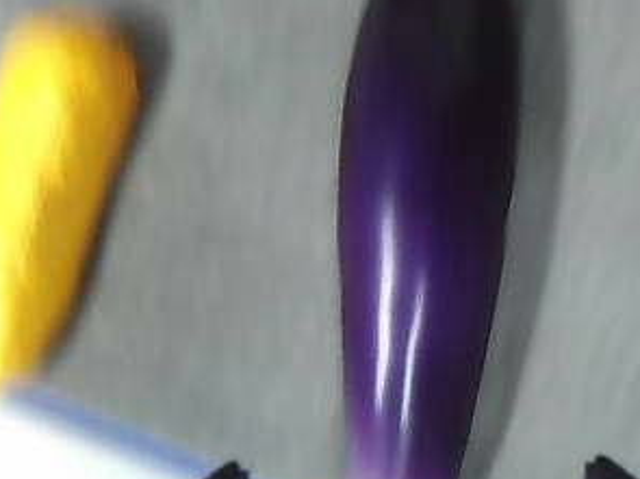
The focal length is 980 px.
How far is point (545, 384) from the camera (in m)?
0.289
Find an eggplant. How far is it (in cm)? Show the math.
Pixel: (424, 263)
Edges: (340, 281), (498, 289)
Size in pixels = √((498 − 340)² + (289 − 281)²) = 158 px
Physical size ≈ 4.4 cm
Distance from the camera = focal length × physical size ÷ size in pixels = 980 × 4.4 ÷ 158 = 27.3 cm
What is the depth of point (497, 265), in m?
0.273
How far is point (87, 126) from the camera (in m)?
0.323
